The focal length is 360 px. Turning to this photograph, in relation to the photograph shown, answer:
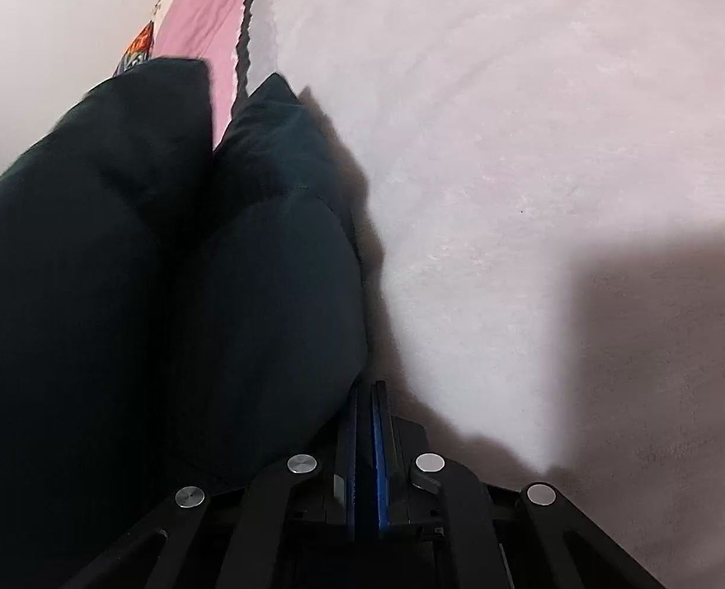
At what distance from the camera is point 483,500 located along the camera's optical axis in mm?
61

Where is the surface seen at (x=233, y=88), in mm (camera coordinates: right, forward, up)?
(-172, 410, 279)

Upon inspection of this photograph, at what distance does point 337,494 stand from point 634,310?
8.7 centimetres

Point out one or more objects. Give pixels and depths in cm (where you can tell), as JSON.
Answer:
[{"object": "jacket", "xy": [129, 308]}, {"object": "white blanket", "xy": [542, 108], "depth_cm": 10.4}]

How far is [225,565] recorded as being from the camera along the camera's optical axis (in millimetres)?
44

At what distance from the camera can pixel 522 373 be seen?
3.91 inches

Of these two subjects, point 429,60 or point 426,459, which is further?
point 429,60

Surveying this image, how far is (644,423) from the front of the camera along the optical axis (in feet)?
0.230

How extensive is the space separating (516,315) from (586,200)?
4.2cm

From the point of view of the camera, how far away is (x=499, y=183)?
4.53 inches

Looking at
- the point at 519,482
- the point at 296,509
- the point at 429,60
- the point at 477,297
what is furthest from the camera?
the point at 429,60

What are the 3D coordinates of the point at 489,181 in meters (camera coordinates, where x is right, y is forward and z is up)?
(0.045, 0.118, 0.040)

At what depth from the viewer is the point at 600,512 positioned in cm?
7.1

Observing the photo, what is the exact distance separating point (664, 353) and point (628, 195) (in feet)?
0.148

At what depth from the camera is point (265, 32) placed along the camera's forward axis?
1.210 feet

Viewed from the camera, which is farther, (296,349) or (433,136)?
(433,136)

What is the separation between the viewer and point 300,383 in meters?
0.103

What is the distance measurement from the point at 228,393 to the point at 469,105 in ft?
0.457
